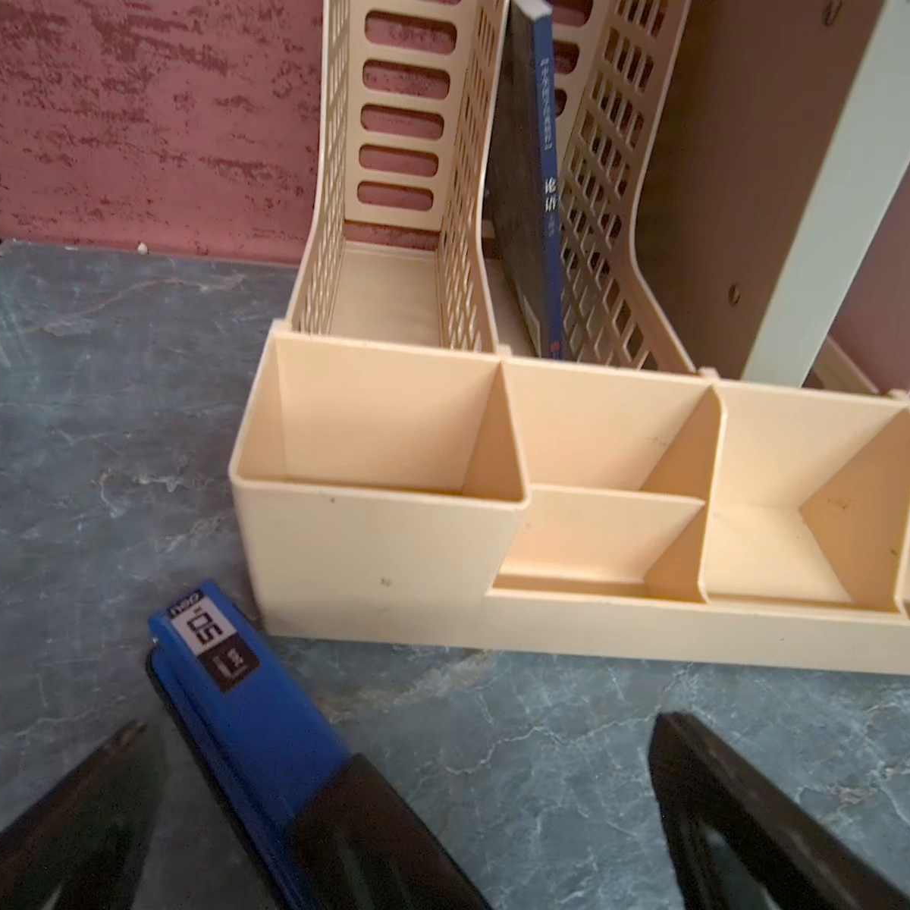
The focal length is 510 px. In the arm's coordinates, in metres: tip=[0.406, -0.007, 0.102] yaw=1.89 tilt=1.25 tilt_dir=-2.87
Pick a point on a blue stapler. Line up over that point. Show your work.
Blue stapler: at (239, 693)
Spot straight below the gripper: (386, 802)
Error right in the picture: about -0.041 m
Error up in the picture: about 0.027 m
Picture right, in the arm's axes = (cos(yaw), sin(yaw)) = (cos(1.89), sin(1.89)) = (-0.314, 0.949)
Picture up, in the arm's axes = (-sin(yaw), cos(yaw)) = (-0.949, -0.314)
Move = error right * picture right + error up * picture up = -0.041 * (-0.314, 0.949) + 0.027 * (-0.949, -0.314) = (-0.013, -0.047) m
Goal = tip + move = (0.406, -0.007) + (-0.013, -0.047) = (0.393, -0.054) m
Length of the move = sqrt((-0.013)^2 + (-0.047)^2) = 0.049 m
Lined up already (within 0.02 m)? 0.049 >= 0.02, so no
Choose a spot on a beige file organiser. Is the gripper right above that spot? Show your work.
Beige file organiser: at (379, 569)
Spot straight below the gripper: (386, 802)
Error right in the picture: about -0.004 m
Error up in the picture: about 0.059 m
Picture right, in the arm's axes = (cos(yaw), sin(yaw)) = (cos(1.89), sin(1.89)) = (-0.314, 0.949)
Picture up, in the arm's axes = (-sin(yaw), cos(yaw)) = (-0.949, -0.314)
Move = error right * picture right + error up * picture up = -0.004 * (-0.314, 0.949) + 0.059 * (-0.949, -0.314) = (-0.055, -0.022) m
Goal = tip + move = (0.406, -0.007) + (-0.055, -0.022) = (0.351, -0.029) m
Length of the move = sqrt((-0.055)^2 + (-0.022)^2) = 0.059 m
Lined up (within 0.02 m)? 0.059 >= 0.02, so no
